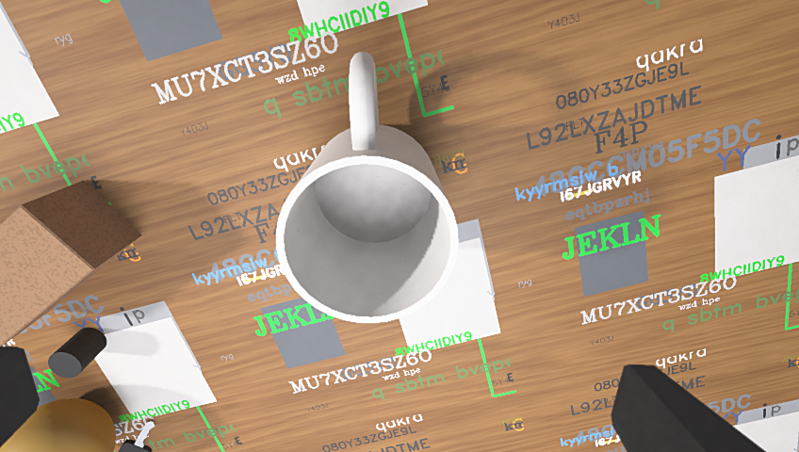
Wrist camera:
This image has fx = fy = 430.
Fingers up or down in cam image for the key: Down
Fingers up or down in cam image for the ball: Down
tool tip to the box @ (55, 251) along axis: 134 millimetres
fingertip proximity the cap or the mug: The mug
